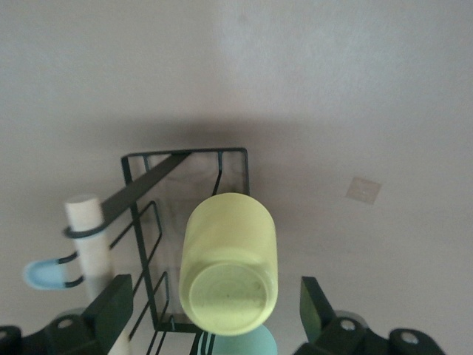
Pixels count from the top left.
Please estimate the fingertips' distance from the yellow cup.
2.1 cm

